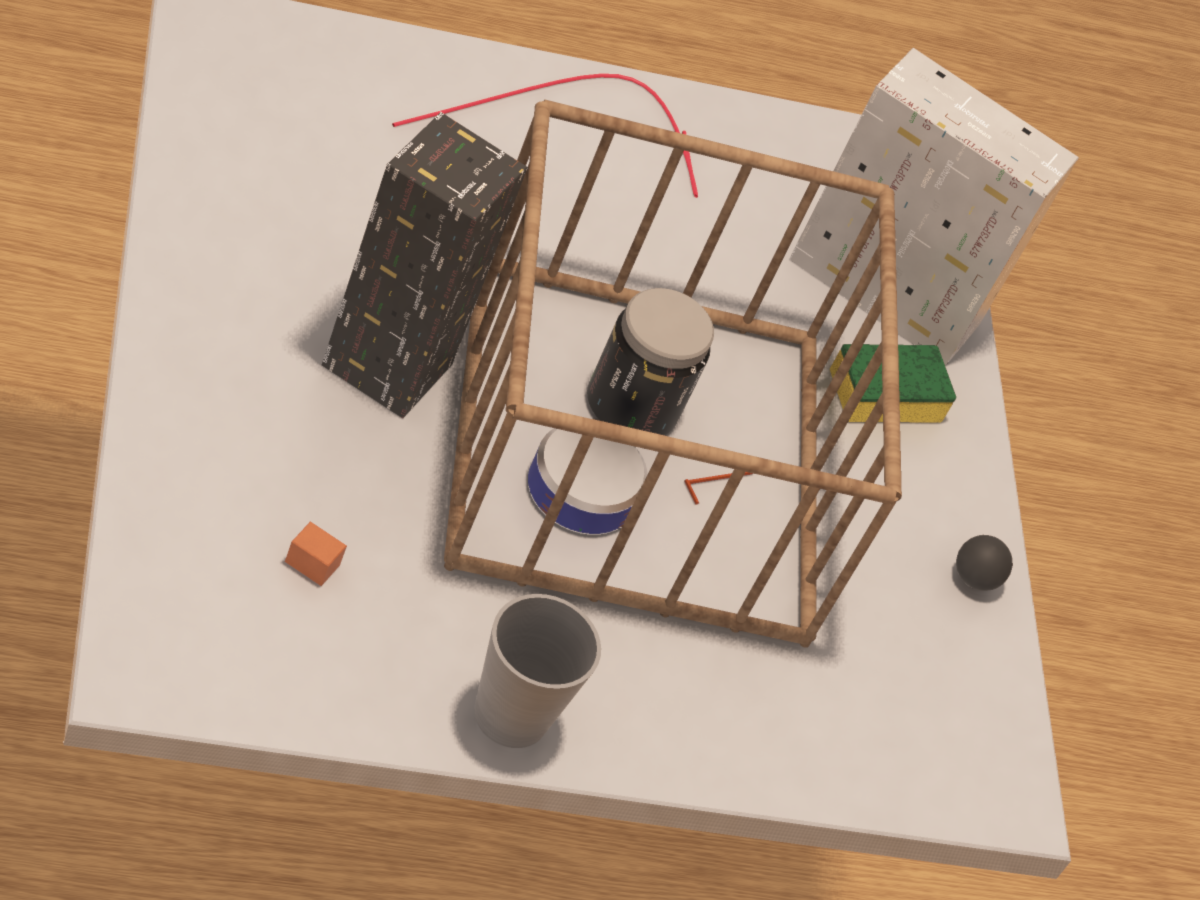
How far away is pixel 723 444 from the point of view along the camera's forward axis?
83.98 inches

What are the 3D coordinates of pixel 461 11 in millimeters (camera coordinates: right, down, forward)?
(-184, -581, 3666)

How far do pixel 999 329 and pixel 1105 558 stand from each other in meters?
0.364

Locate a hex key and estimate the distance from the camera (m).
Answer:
(705,479), 2.101 m

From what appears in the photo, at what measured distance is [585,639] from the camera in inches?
73.82

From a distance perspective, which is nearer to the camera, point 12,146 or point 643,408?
point 643,408

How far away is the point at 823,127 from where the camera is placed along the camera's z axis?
2.394m

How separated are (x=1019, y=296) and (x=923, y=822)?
1.761 m

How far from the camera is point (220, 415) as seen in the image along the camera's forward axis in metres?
2.011

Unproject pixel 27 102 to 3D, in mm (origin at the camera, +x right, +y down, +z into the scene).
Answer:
(-692, -420, 3344)

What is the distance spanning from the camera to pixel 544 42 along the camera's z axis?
367.4 centimetres

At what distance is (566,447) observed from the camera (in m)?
2.039

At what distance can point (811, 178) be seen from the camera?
2074mm

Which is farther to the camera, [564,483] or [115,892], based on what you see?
[115,892]

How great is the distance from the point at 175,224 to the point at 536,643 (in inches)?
18.28

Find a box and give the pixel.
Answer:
[942,197]

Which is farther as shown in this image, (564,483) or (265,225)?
(265,225)

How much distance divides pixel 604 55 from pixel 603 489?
1.758 metres

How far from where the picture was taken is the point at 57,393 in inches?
121.48
